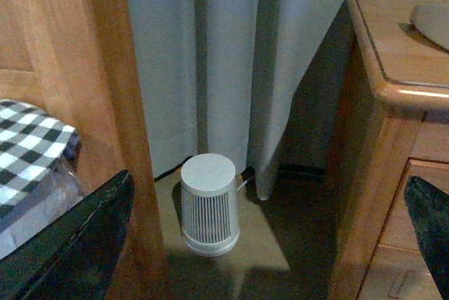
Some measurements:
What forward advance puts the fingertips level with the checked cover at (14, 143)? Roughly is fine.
roughly 0.14 m
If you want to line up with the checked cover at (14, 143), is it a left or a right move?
left
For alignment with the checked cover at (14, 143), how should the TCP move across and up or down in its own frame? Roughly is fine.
left by 0.18 m / down by 0.08 m
